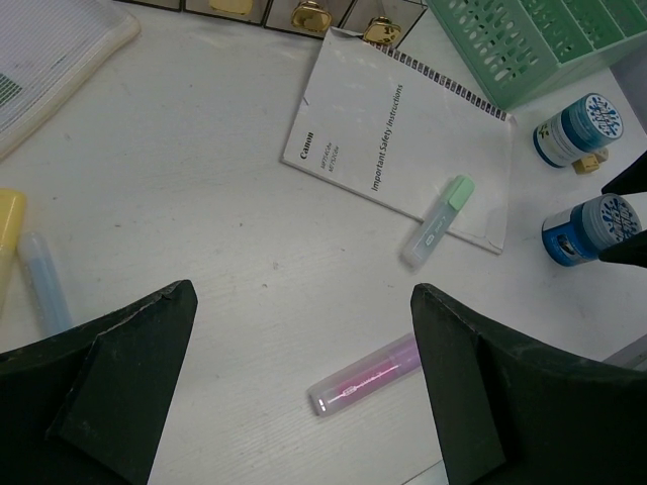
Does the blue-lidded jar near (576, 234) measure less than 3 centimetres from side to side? nope
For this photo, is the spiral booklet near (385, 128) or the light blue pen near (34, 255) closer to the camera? the light blue pen
